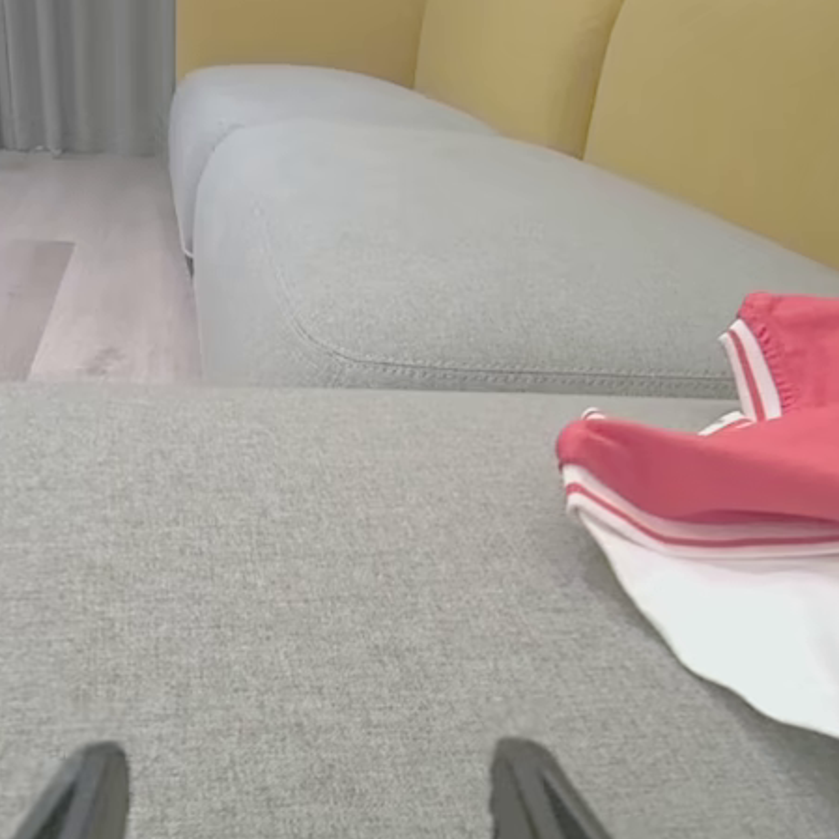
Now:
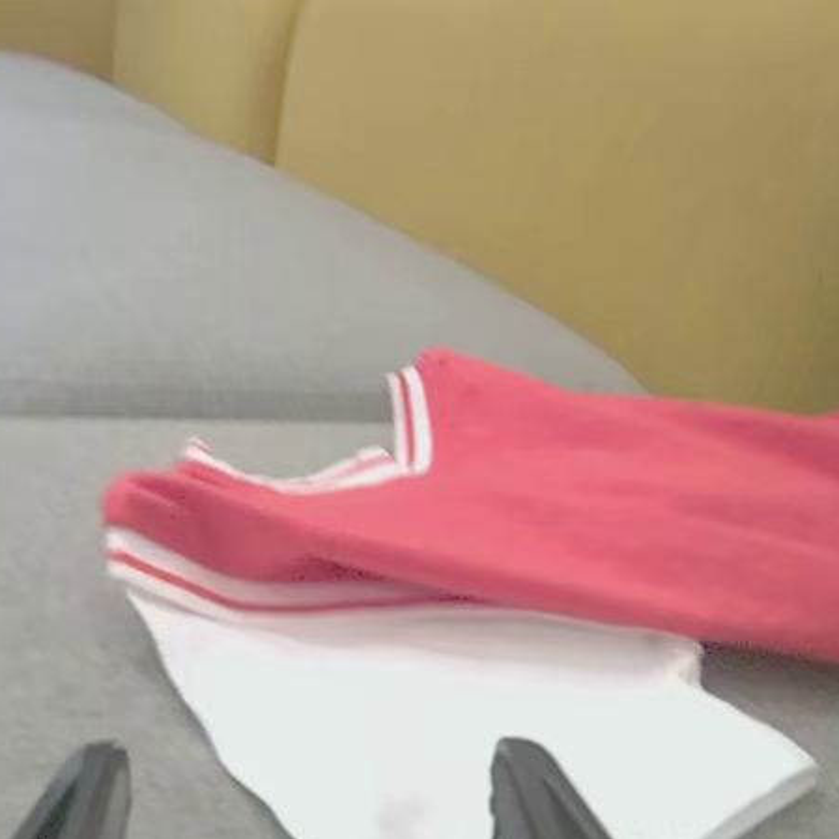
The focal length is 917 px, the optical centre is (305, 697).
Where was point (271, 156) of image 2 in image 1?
[581, 151]
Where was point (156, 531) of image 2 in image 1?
[599, 469]
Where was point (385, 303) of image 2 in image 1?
[725, 290]
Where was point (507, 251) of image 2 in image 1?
out of view
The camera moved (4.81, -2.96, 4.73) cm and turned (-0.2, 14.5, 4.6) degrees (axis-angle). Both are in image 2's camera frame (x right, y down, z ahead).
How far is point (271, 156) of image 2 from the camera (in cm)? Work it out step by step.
Match in image 1: (581, 151)
Lens distortion: too large to triangulate
Depth ≈ 147.4 cm
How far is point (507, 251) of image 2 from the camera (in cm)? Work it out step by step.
Match in image 1: out of view, so can't triangulate
Depth ≈ 91.4 cm
